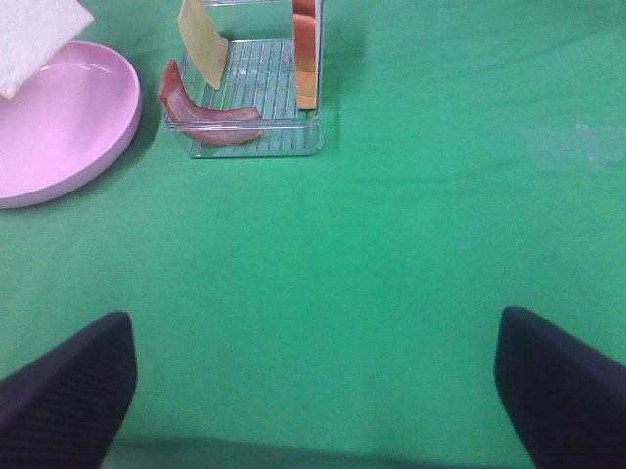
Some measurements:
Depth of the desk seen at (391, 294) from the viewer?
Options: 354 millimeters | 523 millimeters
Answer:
354 millimeters
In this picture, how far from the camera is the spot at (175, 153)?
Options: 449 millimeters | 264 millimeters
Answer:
449 millimeters
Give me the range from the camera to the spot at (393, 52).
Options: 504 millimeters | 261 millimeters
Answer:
504 millimeters
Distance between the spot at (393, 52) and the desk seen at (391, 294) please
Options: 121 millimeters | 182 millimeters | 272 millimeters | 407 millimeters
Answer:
272 millimeters
